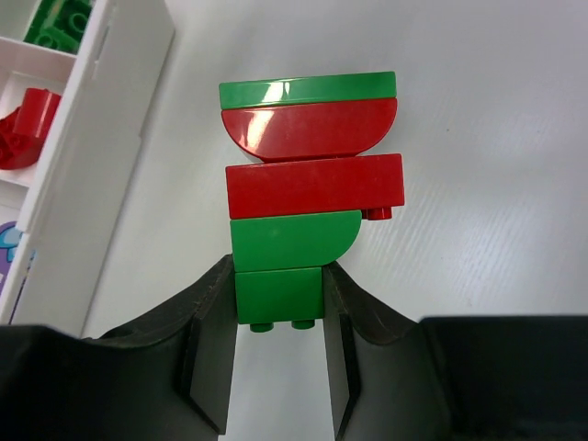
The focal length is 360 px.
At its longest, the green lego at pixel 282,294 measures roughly 1.2 in.
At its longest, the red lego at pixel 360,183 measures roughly 2.4 in.
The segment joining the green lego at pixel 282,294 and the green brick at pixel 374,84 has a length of 3.2 in.
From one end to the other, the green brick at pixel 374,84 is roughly 2.4 in.
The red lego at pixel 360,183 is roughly 0.7 in across.
